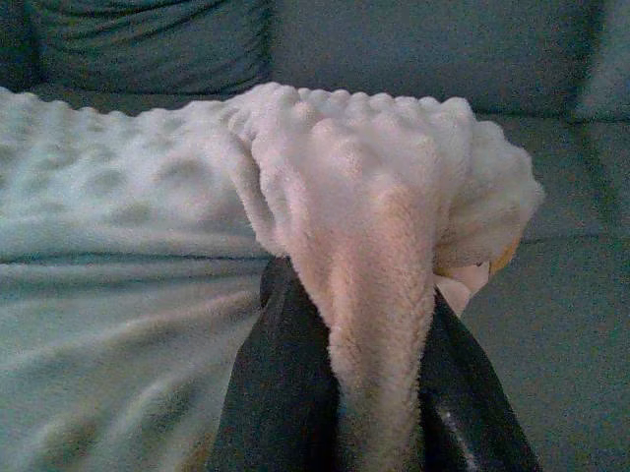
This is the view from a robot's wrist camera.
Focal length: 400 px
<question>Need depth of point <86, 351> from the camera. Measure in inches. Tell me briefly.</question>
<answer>Measured from the camera, point <86, 351> is 3.3 in away.</answer>
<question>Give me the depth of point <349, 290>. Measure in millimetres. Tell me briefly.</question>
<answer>Point <349, 290> lies at roughly 63 mm from the camera.</answer>
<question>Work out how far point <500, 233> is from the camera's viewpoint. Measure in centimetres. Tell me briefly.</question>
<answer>Point <500, 233> sits 12.3 cm from the camera.</answer>
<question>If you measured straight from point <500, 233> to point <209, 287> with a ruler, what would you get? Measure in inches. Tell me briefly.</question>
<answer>Measured in 3D, the distance from point <500, 233> to point <209, 287> is 3.5 in.</answer>
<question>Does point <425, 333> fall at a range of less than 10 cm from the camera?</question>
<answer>yes</answer>
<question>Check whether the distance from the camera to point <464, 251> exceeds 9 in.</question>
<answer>no</answer>
